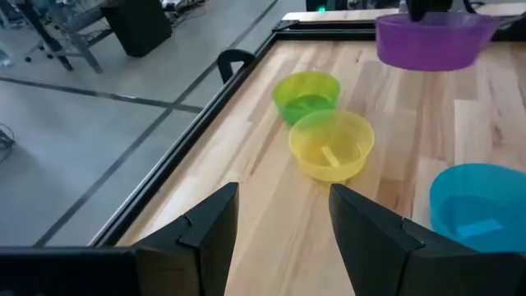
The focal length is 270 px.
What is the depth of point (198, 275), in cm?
6.2
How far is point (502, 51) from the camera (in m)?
0.496
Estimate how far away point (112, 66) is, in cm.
305.6
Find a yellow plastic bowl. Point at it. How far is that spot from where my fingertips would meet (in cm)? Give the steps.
Where the fingertips would meet: pixel (289, 197), depth ≈ 11.0 cm
Yellow plastic bowl: pixel (331, 136), depth ≈ 42.7 cm
Forward = object depth - fingertip depth = 42.7 - 11.0 = 31.7 cm
Right of the fingertips ≈ 9.7 cm
Down from the fingertips ≈ -4.2 cm
Distance = √(forward² + right² + down²) = √(31.7² + 9.7² + (-4.2)²) = 33.4 cm
